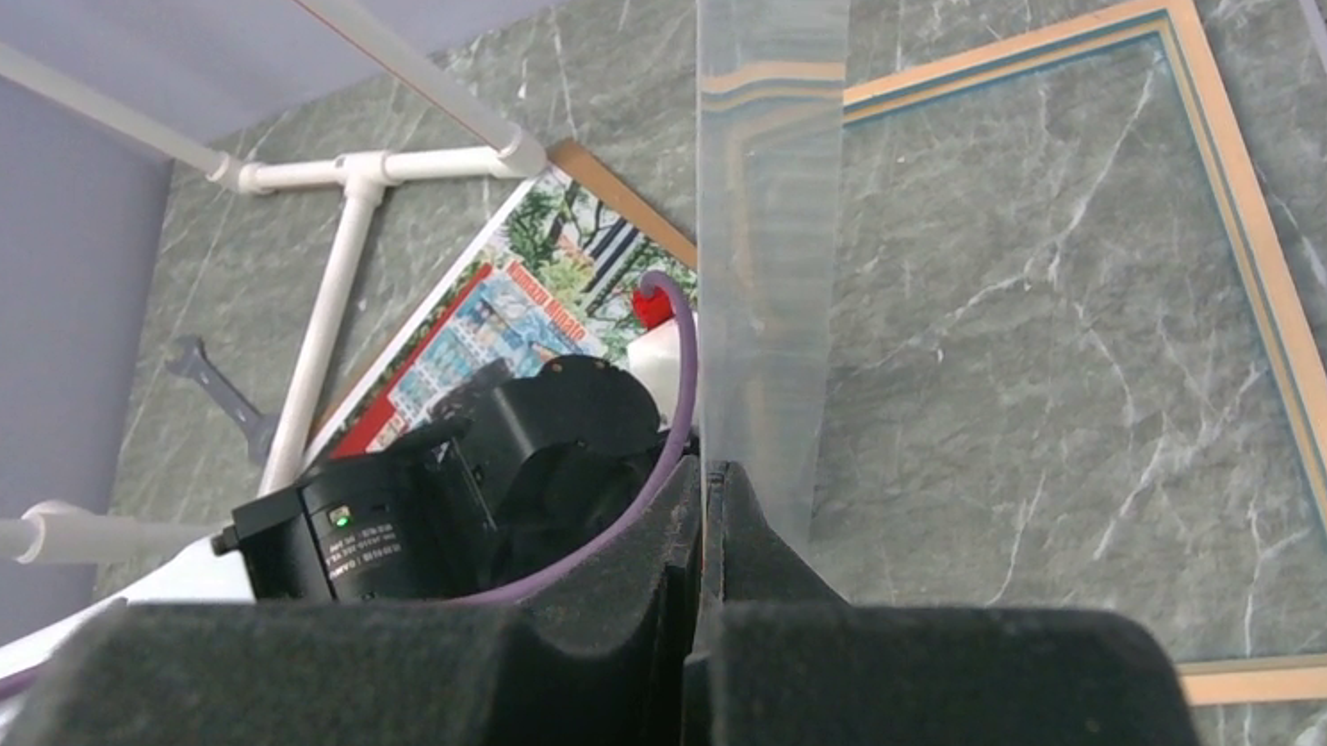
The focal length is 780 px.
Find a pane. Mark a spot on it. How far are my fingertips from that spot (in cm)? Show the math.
Where the fingertips would meet: at (710, 471), depth ≈ 14.9 cm
Pane: at (1058, 455), depth ≈ 47.4 cm
Ahead = object depth − fingertip depth = 47.4 − 14.9 = 32.5 cm
Right of the fingertips ≈ 20.1 cm
Down from the fingertips ≈ 3.2 cm
Straight-line distance = √(ahead² + right² + down²) = √(32.5² + 20.1² + 3.2²) = 38.3 cm
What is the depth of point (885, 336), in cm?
53.5
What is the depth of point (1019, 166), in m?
0.534
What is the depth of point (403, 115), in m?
0.784
